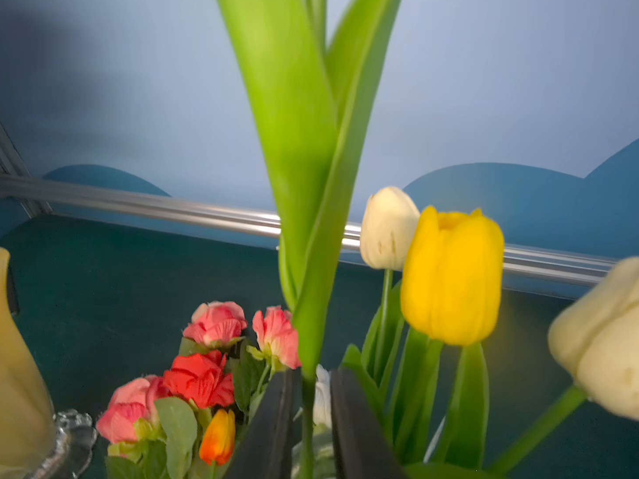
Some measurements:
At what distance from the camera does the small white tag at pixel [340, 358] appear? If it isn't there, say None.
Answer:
None
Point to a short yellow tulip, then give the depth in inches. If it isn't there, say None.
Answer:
[452, 275], 4.0 in
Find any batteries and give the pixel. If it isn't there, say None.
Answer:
None
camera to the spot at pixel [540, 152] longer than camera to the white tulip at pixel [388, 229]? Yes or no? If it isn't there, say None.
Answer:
Yes.
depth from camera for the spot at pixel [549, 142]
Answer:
14.6 in from the camera.
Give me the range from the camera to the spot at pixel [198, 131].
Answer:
18.5 in from the camera.
